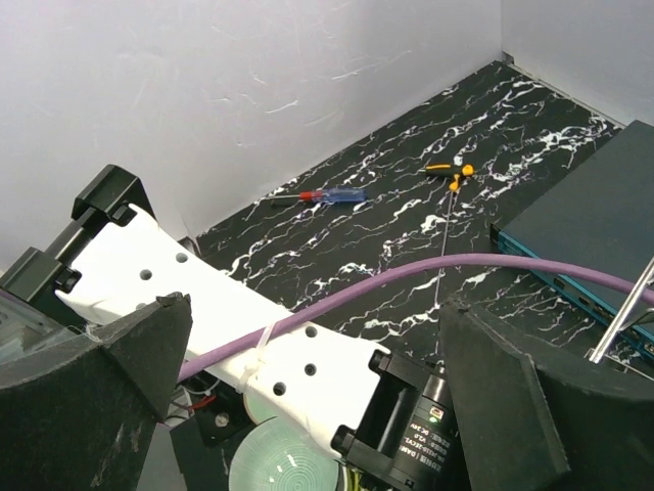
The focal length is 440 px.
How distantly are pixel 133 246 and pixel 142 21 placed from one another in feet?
1.517

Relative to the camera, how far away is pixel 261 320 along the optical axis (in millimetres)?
246

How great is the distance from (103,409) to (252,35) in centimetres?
66.5

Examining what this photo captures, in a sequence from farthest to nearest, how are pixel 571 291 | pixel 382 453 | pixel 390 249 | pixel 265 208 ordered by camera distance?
pixel 265 208
pixel 390 249
pixel 571 291
pixel 382 453

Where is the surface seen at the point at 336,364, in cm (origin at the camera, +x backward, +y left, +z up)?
(-24.4, -0.5, -6.6)

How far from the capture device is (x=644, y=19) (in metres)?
0.617

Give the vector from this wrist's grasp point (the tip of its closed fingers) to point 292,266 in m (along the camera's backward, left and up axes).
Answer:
(-0.583, 0.051, -0.015)

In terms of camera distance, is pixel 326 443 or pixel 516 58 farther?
pixel 516 58

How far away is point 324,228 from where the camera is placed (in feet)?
2.497

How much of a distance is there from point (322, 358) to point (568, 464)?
0.183 meters

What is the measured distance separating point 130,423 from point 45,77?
2.036ft

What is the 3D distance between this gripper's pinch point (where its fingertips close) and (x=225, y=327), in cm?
10.8

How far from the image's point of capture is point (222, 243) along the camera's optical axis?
2.654 feet

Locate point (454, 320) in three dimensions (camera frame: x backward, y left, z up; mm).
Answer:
(-129, -37, -22)

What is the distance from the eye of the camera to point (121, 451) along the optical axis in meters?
0.101

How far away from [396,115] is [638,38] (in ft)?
1.320

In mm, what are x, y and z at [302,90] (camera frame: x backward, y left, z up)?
(-754, 40, 262)

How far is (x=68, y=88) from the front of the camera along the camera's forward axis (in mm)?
593

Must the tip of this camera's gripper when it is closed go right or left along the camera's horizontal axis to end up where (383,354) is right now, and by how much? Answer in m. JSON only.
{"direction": "right", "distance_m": 0.037}

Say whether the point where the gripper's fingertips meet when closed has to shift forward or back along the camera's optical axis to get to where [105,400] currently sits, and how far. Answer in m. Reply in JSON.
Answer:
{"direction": "back", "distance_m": 0.055}

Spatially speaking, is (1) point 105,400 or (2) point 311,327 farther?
(2) point 311,327

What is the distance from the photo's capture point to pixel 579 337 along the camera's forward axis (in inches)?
21.17

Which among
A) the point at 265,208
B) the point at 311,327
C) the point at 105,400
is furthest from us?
the point at 265,208

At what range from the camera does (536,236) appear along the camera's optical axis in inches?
23.10

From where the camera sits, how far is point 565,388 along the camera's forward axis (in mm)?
70

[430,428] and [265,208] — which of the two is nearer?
[430,428]

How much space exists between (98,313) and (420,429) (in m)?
0.184
